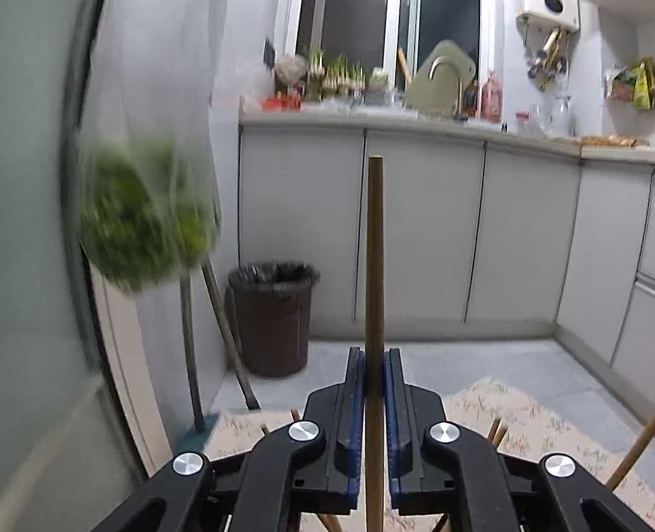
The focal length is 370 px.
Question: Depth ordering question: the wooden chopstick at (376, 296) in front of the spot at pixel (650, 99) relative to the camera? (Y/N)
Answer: Y

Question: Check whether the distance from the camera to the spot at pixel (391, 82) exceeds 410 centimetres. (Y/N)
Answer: N

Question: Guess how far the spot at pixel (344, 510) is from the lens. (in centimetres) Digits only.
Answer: 6.7

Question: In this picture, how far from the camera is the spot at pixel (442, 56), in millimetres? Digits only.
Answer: 1335

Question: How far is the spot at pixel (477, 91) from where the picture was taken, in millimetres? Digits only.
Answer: 1605

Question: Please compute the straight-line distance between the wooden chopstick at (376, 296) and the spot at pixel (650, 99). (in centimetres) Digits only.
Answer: 187.0

